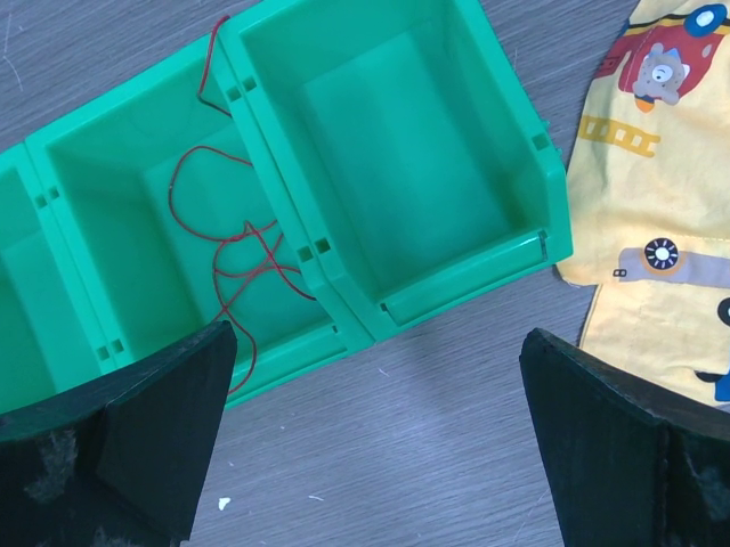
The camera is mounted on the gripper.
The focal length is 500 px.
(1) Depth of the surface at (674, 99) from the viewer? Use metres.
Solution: About 0.263 metres.
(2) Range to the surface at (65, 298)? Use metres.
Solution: 0.352 metres or so.
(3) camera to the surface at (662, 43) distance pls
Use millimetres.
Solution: The surface at (662, 43) sits about 254 millimetres away.
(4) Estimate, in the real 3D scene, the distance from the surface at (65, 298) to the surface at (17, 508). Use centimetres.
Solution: Straight line: 33.2 centimetres.
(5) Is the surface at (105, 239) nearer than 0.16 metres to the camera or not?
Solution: No
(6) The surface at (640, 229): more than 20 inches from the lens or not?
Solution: No
